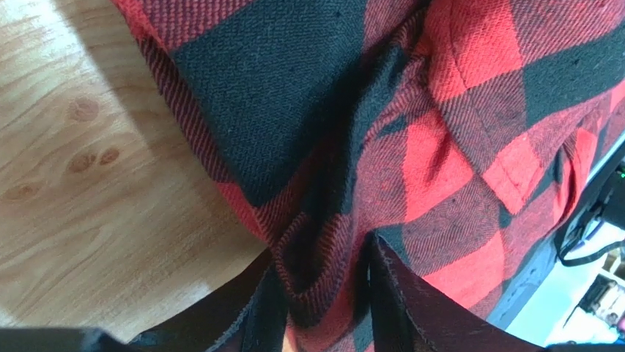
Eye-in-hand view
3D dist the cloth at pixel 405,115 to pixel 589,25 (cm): 4.7
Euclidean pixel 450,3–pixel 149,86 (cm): 6.8
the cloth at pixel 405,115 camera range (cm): 11.8
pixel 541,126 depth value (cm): 13.2
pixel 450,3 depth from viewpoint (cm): 10.7
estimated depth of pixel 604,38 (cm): 11.2
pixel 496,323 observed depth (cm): 42.1
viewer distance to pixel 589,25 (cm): 10.8
